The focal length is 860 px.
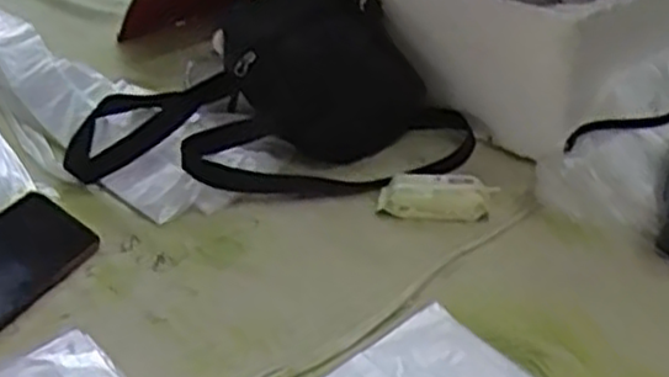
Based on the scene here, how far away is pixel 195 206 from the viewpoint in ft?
2.513

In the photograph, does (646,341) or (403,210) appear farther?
(403,210)

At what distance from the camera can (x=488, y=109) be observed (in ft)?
2.726

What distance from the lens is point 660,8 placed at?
792mm

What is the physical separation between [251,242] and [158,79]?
0.396 meters

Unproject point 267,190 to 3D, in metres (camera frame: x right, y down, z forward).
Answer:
(-0.061, 0.002, 0.787)

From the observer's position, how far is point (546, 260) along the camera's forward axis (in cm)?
68.2

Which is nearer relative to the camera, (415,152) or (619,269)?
(619,269)

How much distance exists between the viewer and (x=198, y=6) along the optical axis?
3.690ft

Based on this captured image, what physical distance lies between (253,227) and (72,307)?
0.171 metres

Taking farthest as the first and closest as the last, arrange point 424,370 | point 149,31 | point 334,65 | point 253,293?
1. point 149,31
2. point 334,65
3. point 253,293
4. point 424,370

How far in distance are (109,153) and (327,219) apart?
0.209 meters

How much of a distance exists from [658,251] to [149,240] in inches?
16.46

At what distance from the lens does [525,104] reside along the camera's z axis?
790mm

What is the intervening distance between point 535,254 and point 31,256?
0.409m

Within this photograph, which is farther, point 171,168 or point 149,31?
point 149,31

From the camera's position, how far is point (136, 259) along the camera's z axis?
0.710 metres

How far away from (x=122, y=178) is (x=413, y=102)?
0.921ft

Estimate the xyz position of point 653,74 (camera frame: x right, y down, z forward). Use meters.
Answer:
(0.288, -0.103, 0.792)

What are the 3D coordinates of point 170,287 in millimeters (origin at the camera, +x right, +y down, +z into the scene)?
(-131, 79, 676)

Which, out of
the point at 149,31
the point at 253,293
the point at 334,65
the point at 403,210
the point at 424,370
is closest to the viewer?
the point at 424,370

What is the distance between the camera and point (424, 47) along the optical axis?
86.9 centimetres

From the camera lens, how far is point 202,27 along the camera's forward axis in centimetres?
111.8
